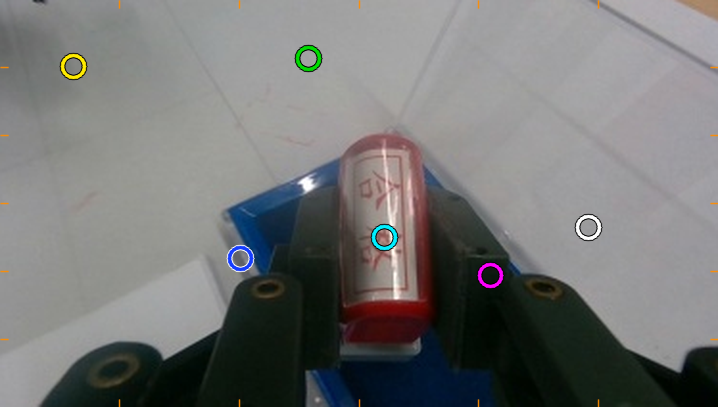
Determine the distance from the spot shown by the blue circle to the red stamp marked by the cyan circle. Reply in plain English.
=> I'd say 10.8 cm.
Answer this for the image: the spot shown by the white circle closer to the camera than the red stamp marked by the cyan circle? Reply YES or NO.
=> NO
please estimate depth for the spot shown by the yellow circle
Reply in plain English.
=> Maybe 24.0 cm.
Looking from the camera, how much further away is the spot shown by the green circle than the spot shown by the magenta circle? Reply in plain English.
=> I'd say 17.6 cm.
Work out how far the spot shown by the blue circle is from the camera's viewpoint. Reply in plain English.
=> Looks like 17.4 cm.
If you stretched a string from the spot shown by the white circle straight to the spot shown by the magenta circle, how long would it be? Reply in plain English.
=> It's about 13.9 cm.
